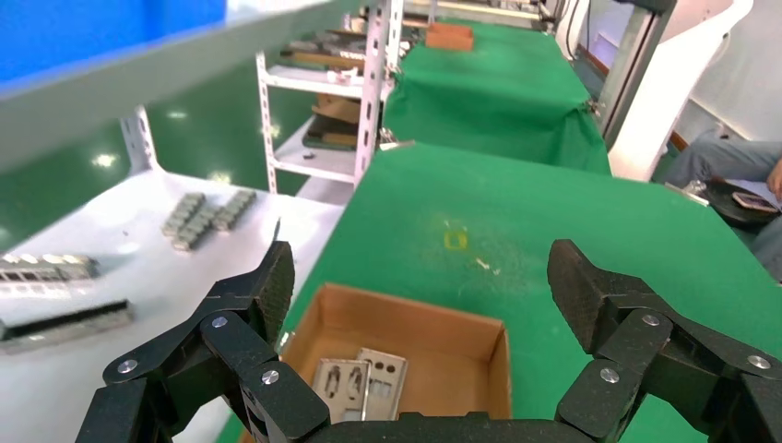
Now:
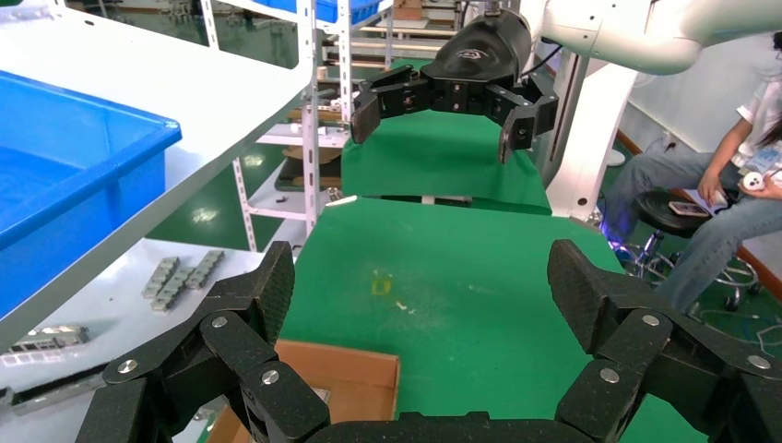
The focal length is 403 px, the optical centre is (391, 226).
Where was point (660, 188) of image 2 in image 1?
[721, 178]
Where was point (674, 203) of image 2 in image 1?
[739, 194]
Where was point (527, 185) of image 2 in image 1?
[589, 154]
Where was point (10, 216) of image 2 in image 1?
out of view
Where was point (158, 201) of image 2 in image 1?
[217, 34]
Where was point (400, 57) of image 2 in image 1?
[444, 17]
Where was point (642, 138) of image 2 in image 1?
[688, 130]
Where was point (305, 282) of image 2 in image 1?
[360, 231]
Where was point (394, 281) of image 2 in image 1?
[470, 235]
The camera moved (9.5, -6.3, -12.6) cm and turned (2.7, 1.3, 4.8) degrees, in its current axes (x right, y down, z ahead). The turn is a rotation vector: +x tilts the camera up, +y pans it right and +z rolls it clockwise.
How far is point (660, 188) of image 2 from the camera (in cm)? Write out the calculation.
In image 1: (721, 178)
Lens distortion: small
Without the rotation = (721, 178) rotated by (-2.7, -1.3, -4.8) degrees = (700, 171)
Parallax in x = 700 - 660 = 40 px
Pixels from centre = 700 - 391 = 309 px
Depth = (focal length * move right - pixels from centre * move ahead) / parallax = (403 * 9.5 - 309 * (-12.6)) / 40 = (3828.5 - (-3893.4)) / 40 = 7721.9 / 40 = 193.0 cm
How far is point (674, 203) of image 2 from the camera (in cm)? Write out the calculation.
In image 1: (739, 194)
Lens distortion: small
Without the rotation = (739, 194) rotated by (-2.7, -1.3, -4.8) degrees = (719, 186)
Parallax in x = 719 - 674 = 45 px
Pixels from centre = 719 - 391 = 328 px
Depth = (focal length * move right - pixels from centre * move ahead) / parallax = (403 * 9.5 - 328 * (-12.6)) / 45 = (3828.5 - (-4132.8)) / 45 = 7961.3 / 45 = 176.9 cm
